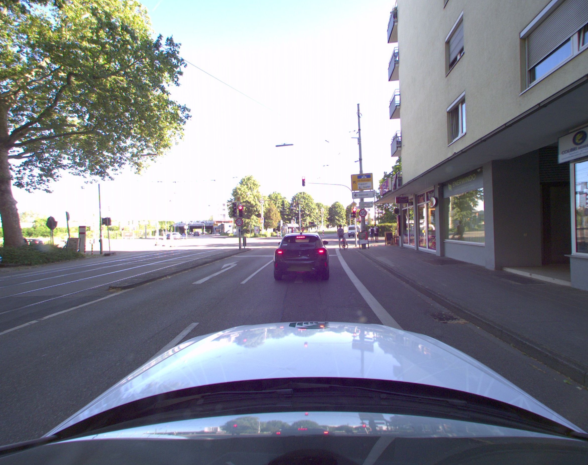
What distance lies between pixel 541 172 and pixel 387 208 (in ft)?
111

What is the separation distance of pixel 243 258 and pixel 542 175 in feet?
40.9

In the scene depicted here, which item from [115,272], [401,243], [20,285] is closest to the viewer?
[20,285]

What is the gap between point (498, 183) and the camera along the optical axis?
6.70 m

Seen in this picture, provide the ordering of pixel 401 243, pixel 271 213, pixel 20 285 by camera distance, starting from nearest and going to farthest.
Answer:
1. pixel 20 285
2. pixel 401 243
3. pixel 271 213

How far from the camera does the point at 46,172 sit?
61.0 feet

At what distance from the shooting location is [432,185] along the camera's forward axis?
35.4 ft

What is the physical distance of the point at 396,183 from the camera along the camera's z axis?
1593 centimetres

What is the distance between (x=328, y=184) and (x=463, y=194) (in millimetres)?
12024

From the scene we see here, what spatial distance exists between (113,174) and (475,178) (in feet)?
88.9

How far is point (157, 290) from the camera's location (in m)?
6.46

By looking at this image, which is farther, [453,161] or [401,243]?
[401,243]

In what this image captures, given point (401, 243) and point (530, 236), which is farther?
point (401, 243)

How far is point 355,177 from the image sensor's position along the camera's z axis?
17322mm

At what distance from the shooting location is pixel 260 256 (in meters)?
13.9

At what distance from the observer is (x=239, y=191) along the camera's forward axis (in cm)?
5771

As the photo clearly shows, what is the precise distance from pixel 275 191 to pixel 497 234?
7286cm

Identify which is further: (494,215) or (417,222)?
(417,222)

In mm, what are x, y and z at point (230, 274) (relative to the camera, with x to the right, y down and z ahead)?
(-2158, 1417, 8483)

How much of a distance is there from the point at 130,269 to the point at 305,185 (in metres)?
14.2

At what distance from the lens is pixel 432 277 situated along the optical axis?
6.48 meters

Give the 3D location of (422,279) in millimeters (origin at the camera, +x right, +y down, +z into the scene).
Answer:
(3490, 1250, 6402)

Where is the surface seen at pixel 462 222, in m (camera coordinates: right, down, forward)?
(7.07, -0.43, 9.79)
